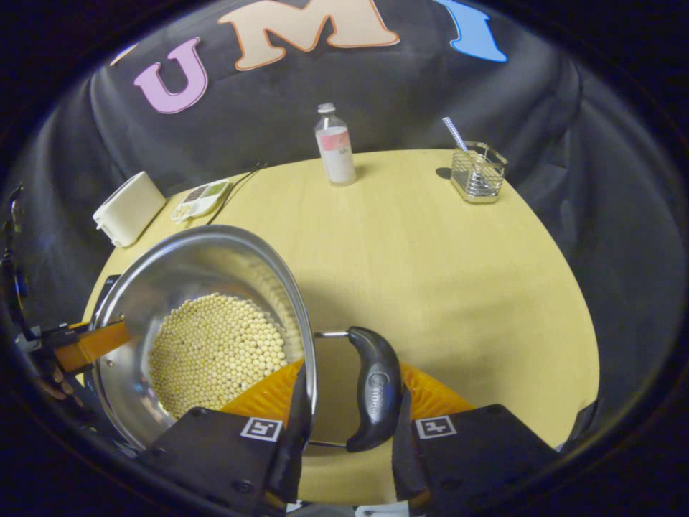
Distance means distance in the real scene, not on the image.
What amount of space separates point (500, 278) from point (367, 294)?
0.20 meters

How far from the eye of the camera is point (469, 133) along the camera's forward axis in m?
0.47

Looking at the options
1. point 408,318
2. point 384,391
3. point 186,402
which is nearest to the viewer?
point 384,391

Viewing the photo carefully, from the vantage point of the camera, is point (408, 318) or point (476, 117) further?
point (476, 117)

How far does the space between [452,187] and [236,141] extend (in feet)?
1.84

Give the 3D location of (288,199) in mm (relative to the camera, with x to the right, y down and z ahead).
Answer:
(-115, -136, 445)

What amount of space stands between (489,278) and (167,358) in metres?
0.41

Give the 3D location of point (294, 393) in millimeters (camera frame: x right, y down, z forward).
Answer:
(-24, 72, 89)

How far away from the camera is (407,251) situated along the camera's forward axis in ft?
1.06

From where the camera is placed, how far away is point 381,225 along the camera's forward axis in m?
0.37

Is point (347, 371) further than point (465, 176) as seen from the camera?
No

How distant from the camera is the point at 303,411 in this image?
7.8cm

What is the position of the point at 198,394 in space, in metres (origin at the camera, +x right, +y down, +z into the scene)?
(-0.133, 0.139, 0.140)

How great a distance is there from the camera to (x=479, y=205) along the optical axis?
37.6cm

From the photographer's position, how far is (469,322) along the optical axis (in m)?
0.24

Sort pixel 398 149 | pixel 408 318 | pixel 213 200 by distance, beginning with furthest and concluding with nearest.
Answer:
1. pixel 398 149
2. pixel 213 200
3. pixel 408 318

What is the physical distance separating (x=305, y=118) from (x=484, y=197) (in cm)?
45.8

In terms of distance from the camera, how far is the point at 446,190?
0.41 metres

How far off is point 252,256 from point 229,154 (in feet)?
1.84

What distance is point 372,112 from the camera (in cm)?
45.3

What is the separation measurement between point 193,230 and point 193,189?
0.49 m

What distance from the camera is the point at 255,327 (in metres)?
0.18

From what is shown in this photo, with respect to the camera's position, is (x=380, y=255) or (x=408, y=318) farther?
(x=380, y=255)
